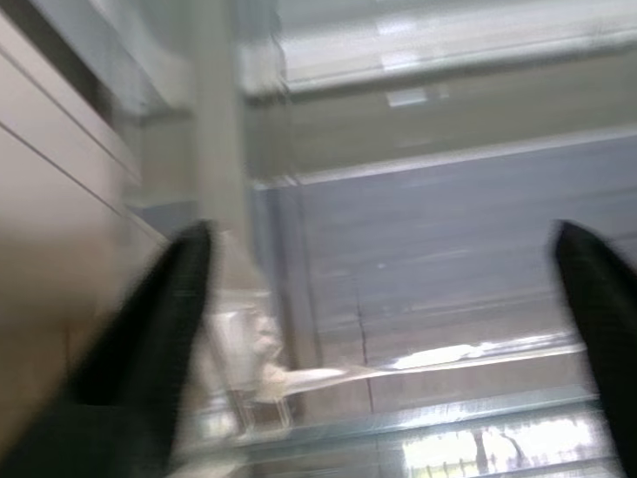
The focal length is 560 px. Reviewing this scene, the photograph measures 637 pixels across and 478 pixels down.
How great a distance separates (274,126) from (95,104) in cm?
13.1

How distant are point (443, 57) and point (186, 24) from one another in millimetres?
172

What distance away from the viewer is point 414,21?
363 mm

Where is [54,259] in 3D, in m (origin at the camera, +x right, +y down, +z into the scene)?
(-0.318, 0.024, 0.691)

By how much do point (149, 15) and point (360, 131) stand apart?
157 millimetres

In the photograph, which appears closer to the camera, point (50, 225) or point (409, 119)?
point (409, 119)

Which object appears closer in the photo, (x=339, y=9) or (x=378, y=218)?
(x=339, y=9)

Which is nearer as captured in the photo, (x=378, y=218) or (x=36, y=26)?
(x=36, y=26)

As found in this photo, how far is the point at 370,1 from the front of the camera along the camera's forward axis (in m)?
0.350

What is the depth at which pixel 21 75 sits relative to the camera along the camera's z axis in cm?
37.1

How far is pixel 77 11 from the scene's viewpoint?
31.9 centimetres

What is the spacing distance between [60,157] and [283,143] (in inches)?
7.90

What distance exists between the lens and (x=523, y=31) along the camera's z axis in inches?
14.82

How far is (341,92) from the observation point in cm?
41.3

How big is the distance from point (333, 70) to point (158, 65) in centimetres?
11.8

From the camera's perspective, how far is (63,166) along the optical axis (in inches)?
19.28

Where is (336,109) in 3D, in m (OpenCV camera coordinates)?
(0.013, -0.094, 0.411)

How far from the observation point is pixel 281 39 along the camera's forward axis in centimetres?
36.9

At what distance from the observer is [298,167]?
401 mm

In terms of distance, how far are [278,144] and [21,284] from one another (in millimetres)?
522

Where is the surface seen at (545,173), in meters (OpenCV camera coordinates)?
(0.181, -0.053, 0.448)
